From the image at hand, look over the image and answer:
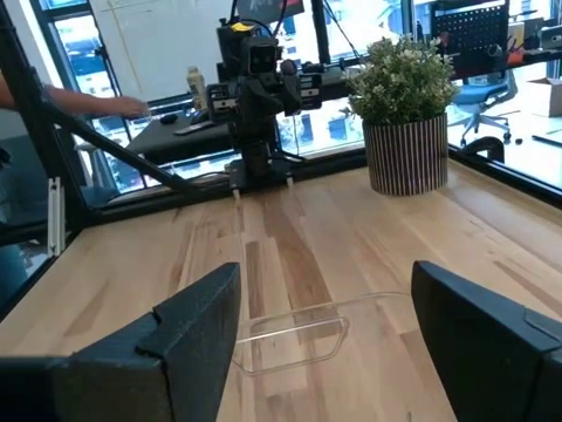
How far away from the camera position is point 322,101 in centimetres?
61.7

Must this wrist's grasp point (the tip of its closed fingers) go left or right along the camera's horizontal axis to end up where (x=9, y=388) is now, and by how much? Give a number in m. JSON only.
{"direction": "left", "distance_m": 0.040}

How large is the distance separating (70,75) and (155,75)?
2.256 ft

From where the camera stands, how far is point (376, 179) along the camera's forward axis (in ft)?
2.075

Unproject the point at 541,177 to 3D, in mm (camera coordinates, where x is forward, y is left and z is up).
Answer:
(539, -383, 49)

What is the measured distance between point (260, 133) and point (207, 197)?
166 mm

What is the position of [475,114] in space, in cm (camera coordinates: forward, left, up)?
(321.0, -168.6, 83.4)

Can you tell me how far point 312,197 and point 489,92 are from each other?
3044 millimetres

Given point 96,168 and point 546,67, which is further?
point 546,67

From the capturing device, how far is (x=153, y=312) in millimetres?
74

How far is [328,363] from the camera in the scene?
32.0cm

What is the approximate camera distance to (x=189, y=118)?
139.1 cm

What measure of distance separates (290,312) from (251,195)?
1.265 ft

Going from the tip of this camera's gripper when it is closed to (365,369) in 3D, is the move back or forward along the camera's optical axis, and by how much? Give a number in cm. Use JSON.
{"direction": "forward", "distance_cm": 19.8}

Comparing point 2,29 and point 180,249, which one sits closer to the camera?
point 180,249

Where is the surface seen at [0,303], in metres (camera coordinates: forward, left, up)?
(0.549, 0.398, -0.131)

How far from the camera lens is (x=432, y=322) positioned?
92 millimetres

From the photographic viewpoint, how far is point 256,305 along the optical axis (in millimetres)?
417

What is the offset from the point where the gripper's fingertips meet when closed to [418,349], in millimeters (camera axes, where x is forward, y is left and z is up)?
(205, -101, -98)

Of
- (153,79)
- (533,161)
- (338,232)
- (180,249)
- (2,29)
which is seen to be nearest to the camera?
(338,232)

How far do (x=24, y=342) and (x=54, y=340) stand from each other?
3.9cm

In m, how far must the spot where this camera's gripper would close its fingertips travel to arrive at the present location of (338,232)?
0.432

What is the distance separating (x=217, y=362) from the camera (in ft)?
0.273

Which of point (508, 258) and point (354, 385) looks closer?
point (354, 385)

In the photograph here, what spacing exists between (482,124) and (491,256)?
11.569ft

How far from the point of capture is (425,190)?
59.6 centimetres

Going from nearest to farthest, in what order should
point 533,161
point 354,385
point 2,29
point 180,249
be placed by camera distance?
point 354,385, point 180,249, point 2,29, point 533,161
